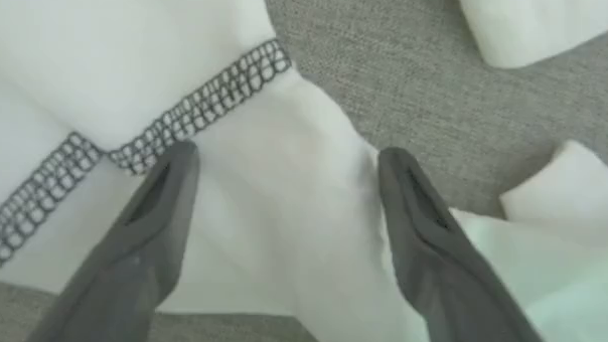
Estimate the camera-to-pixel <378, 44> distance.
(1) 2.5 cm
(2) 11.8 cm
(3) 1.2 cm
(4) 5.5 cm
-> 2
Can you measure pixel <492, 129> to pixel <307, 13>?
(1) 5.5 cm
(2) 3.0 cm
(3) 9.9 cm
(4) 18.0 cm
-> 1
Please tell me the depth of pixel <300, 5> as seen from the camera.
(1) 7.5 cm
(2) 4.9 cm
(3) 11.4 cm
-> 3
